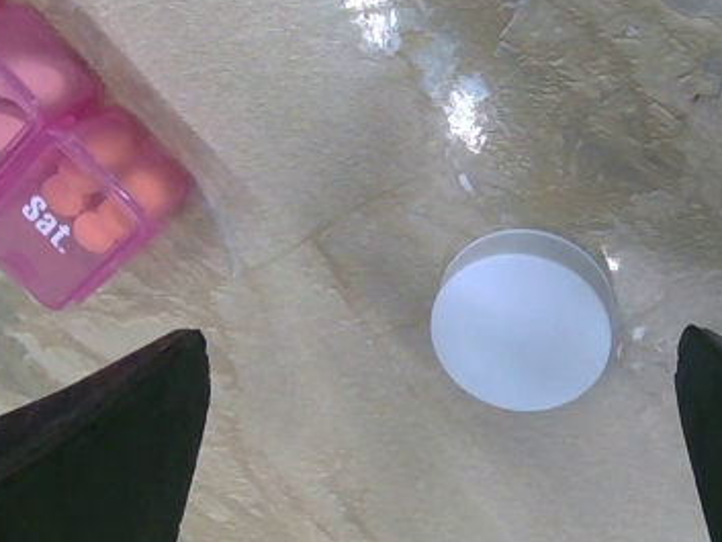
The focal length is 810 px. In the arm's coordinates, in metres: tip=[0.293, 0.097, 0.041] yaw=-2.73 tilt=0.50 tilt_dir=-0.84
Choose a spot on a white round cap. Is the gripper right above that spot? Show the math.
White round cap: pixel (524, 307)
Where the gripper would land: (459, 294)
Gap right in the picture ≈ 0.014 m
Gap up in the picture ≈ -0.002 m
Picture right, in the arm's axes = (cos(yaw), sin(yaw)) = (cos(-2.73), sin(-2.73)) = (-0.916, -0.400)
Picture up, in the arm's axes = (-sin(yaw), cos(yaw)) = (0.400, -0.916)
Move = gap right * picture right + gap up * picture up = 0.014 * (-0.916, -0.400) + (-0.002) * (0.400, -0.916) = (-0.014, -0.004) m
Target = tip + move = (0.293, 0.097) + (-0.014, -0.004) = (0.279, 0.093) m
Length of the move = sqrt((-0.014)^2 + (-0.004)^2) = 0.015 m
Lined up (within 0.02 m)? 0.015 < 0.02, so yes
